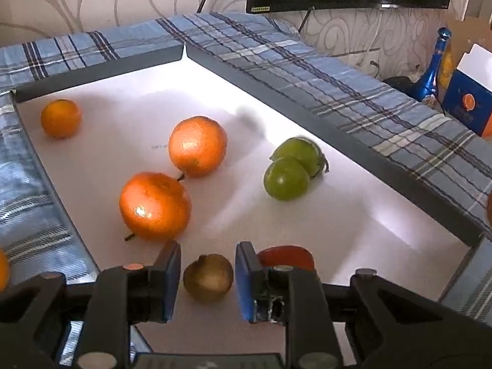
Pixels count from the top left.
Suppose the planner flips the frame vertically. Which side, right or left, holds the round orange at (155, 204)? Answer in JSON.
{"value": "left"}
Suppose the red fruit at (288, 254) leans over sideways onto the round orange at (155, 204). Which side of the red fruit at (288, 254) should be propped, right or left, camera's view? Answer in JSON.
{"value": "left"}
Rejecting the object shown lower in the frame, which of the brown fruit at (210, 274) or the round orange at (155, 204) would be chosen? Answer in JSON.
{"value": "the round orange"}
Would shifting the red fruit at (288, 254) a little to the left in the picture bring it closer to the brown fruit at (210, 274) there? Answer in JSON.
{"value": "yes"}
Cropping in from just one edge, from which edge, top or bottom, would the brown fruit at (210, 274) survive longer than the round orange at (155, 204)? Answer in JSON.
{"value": "top"}
